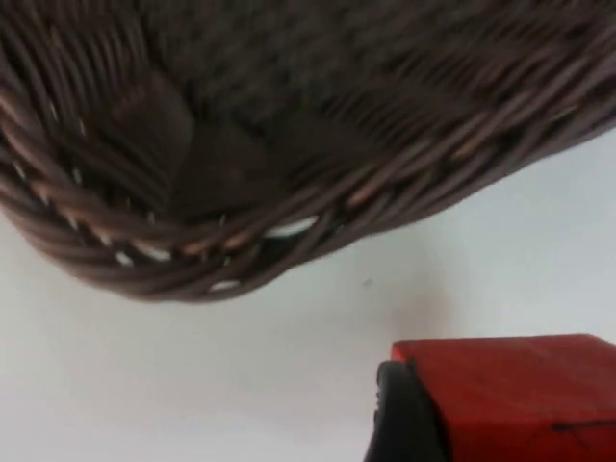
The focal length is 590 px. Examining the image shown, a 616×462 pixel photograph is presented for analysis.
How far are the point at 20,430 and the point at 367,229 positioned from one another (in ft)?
0.395

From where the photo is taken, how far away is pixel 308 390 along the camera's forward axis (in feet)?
0.600

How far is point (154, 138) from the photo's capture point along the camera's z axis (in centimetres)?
13.7

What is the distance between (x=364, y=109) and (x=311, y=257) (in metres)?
0.051

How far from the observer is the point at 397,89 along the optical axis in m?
0.155

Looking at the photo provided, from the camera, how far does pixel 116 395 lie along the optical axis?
174 millimetres

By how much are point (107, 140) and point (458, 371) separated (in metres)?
0.085

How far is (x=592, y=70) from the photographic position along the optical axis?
0.125 m

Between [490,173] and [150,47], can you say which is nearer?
[490,173]

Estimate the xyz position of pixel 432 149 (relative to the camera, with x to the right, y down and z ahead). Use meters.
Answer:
(0.024, -0.018, 0.118)

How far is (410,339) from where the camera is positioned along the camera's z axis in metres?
0.187

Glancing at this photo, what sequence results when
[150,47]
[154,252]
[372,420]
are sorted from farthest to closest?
[150,47] > [154,252] > [372,420]

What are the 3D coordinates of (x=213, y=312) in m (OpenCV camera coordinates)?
(-0.030, 0.021, 0.177)

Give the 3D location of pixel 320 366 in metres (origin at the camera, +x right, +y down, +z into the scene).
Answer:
(0.003, 0.039, 0.183)

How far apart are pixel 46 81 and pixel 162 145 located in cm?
3.0

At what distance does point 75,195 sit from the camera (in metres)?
0.107

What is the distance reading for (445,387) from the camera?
10.7 centimetres

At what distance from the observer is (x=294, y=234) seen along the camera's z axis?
0.118 m

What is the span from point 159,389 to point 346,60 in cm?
10.9

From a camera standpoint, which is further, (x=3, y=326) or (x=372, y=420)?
(x=3, y=326)

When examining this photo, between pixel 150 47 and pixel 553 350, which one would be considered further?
pixel 150 47

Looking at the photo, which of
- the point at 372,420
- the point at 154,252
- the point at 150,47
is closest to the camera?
the point at 372,420

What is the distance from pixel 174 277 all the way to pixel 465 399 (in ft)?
0.191
